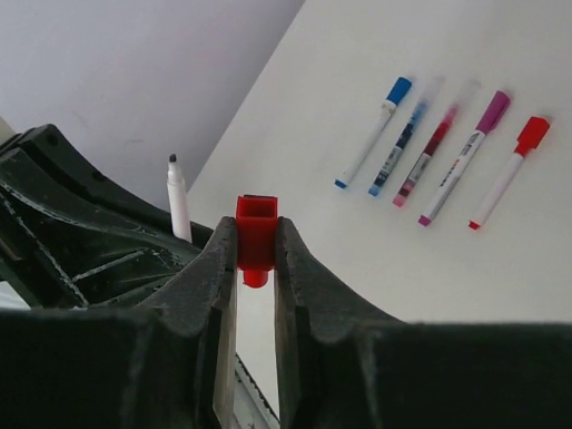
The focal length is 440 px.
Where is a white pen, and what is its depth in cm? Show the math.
Pixel: (402, 85)
Opposite edges: (338, 186), (406, 79)
Apparent size = √((406 − 338)² + (186 − 79)²) = 127 px
Real size ≈ 14.4 cm
Distance = focal length × real size / apparent size = 440 × 14.4 / 127 = 49.9 cm
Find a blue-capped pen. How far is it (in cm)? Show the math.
Pixel: (424, 101)
Opposite edges: (371, 195), (438, 78)
Apparent size = √((438 − 371)² + (195 − 78)²) = 135 px
Real size ≈ 14.6 cm
Distance = focal length × real size / apparent size = 440 × 14.6 / 135 = 47.6 cm
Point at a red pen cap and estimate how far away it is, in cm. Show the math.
Pixel: (535, 128)
Opposite edges: (520, 153), (542, 118)
Apparent size = √((542 − 520)² + (153 − 118)²) = 41 px
Real size ≈ 3.4 cm
Distance = focal length × real size / apparent size = 440 × 3.4 / 41 = 36.5 cm
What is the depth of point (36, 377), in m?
0.03
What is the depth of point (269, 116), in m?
0.70
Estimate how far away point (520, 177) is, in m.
0.35
